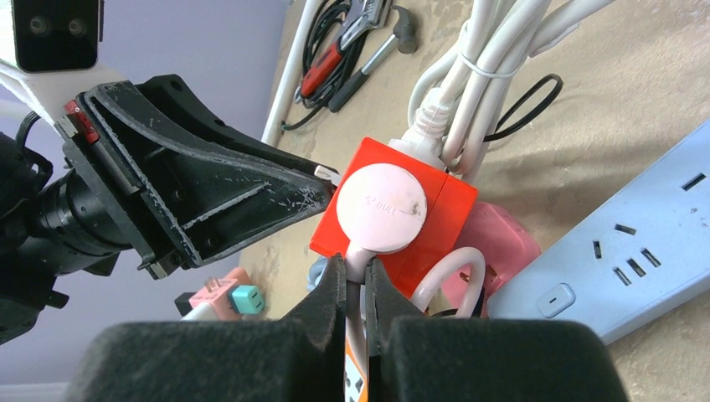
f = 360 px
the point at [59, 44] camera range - 173 millimetres
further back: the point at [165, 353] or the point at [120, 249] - The point at [120, 249]
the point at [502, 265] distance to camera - 190 millimetres
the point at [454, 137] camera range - 166 millimetres
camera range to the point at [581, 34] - 210 millimetres
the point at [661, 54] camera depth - 174 millimetres
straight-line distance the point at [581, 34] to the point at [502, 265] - 143 millimetres
